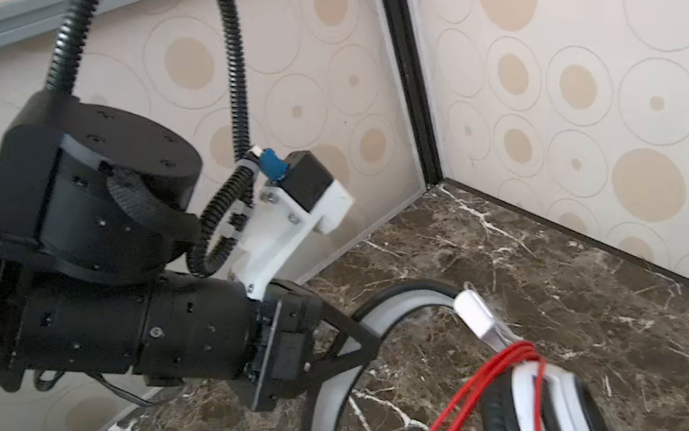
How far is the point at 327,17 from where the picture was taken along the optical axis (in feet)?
2.534

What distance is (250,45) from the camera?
0.726 meters

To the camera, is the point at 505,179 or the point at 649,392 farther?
the point at 505,179

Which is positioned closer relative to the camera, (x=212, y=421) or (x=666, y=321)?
(x=666, y=321)

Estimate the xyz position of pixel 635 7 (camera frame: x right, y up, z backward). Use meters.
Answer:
(0.325, 0.221, -0.490)

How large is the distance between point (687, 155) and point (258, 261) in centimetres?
51.5

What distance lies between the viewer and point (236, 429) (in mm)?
622

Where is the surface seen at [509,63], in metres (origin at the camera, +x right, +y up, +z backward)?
(0.245, 0.211, -0.683)

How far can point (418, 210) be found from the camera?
861mm

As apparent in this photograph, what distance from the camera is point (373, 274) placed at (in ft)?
2.504

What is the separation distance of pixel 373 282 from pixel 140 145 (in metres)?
0.533

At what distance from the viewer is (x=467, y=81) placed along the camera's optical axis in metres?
0.775

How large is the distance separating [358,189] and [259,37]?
0.287 m

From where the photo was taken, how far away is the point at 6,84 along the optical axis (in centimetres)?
60.9

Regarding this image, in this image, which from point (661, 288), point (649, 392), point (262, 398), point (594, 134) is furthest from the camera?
point (594, 134)

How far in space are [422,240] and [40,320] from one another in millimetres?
596

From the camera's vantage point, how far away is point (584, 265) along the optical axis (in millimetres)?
626

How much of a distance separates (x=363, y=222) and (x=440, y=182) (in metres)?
0.164

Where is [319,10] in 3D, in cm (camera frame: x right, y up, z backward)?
(-2.6, 28.1, -76.3)

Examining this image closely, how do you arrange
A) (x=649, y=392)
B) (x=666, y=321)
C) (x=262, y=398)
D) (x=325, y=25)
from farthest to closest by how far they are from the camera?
1. (x=325, y=25)
2. (x=666, y=321)
3. (x=649, y=392)
4. (x=262, y=398)

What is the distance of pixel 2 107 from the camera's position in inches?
24.12

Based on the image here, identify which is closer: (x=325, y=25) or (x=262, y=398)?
(x=262, y=398)

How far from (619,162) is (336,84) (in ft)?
1.498
